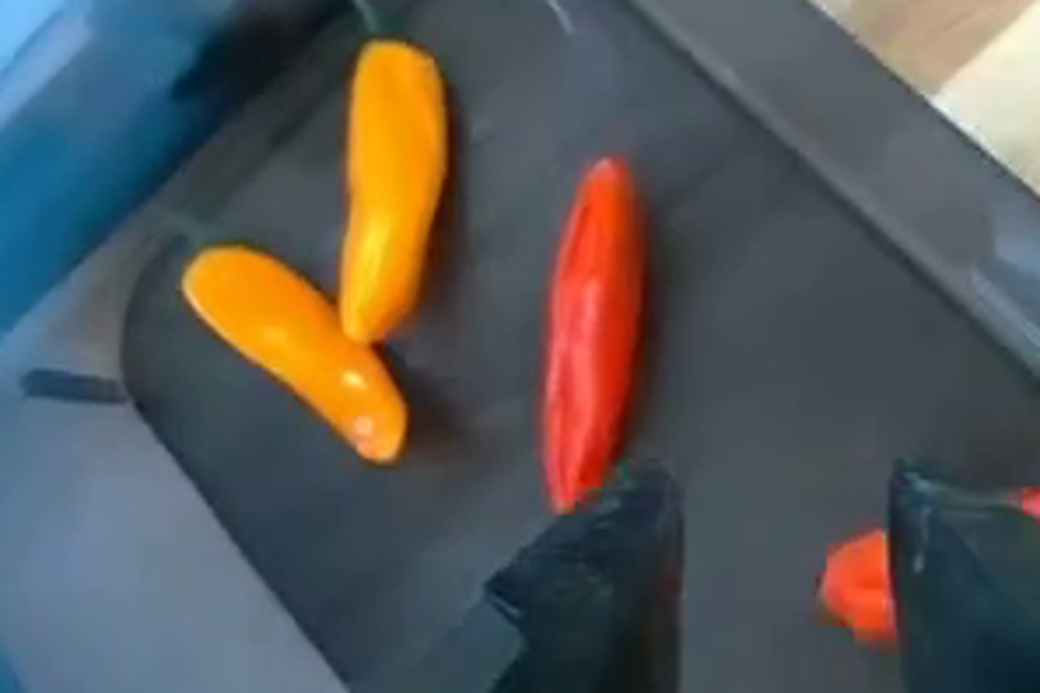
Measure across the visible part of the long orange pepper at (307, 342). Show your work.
Real size ≈ 1.5 cm
Endpoints: (276, 379), (333, 312)
Size in pixels = √((333 − 276)² + (379 − 312)²) = 88 px
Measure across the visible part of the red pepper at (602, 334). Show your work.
Real size ≈ 1.4 cm
Endpoints: (551, 331), (635, 337)
Size in pixels = √((635 − 551)² + (337 − 331)²) = 84 px
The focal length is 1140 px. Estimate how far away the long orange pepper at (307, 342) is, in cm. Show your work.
Depth = focal length × real size ÷ size in pixels = 1140 × 1.5 ÷ 88 = 19.4 cm
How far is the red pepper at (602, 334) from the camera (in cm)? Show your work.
Depth = focal length × real size ÷ size in pixels = 1140 × 1.4 ÷ 84 = 19.0 cm
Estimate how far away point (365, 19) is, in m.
0.218
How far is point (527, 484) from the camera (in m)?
0.195
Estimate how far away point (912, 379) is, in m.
0.184
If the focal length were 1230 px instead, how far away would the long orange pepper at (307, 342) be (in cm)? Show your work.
Depth = focal length × real size ÷ size in pixels = 1230 × 1.5 ÷ 88 = 21.0 cm
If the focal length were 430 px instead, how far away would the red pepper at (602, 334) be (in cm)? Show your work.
Depth = focal length × real size ÷ size in pixels = 430 × 1.4 ÷ 84 = 7.2 cm
